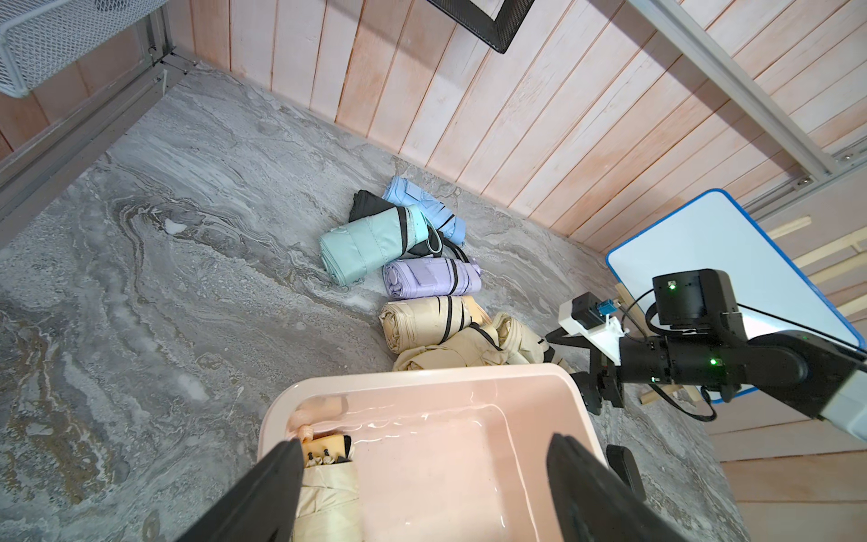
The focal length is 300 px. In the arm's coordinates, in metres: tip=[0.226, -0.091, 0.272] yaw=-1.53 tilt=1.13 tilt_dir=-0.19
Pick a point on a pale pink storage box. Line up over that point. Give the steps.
Pale pink storage box: at (449, 432)
Going straight down, the gripper lands at: (315, 483)
Offset right in the image ≈ 0.158 m
Offset up in the image ≈ 0.056 m
Image right, in the arm's axes = (cos(yaw), sin(yaw)) = (cos(-1.53), sin(-1.53)) = (0.041, -0.999)
Image up, in the arm's axes = (-sin(yaw), cos(yaw)) = (0.999, 0.041)
Move = offset right · image right + offset up · image up = 0.158 · (0.041, -0.999) + 0.056 · (0.999, 0.041) = (0.062, -0.156) m
Goal = tip + move = (0.226, -0.091) + (0.062, -0.156) = (0.288, -0.247) m
Length of the move = √(0.062² + (-0.156)²) = 0.168 m
Lined up already (within 0.02 m)? 0.168 ≥ 0.02, so no
